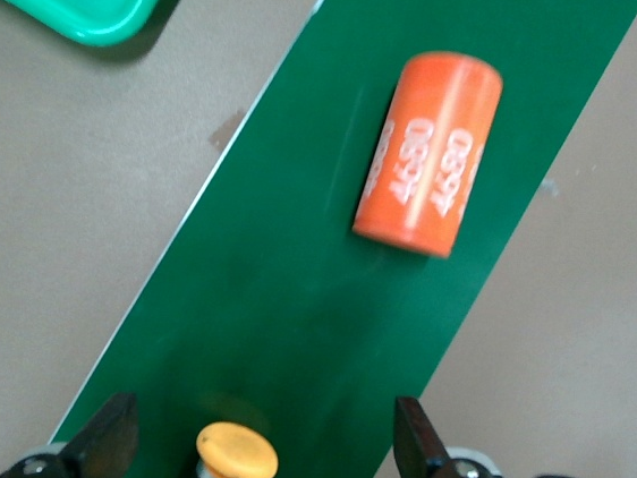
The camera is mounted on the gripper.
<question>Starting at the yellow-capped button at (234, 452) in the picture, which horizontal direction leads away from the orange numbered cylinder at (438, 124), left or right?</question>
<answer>left</answer>
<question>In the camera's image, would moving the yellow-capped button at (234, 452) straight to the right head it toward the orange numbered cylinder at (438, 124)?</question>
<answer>yes</answer>
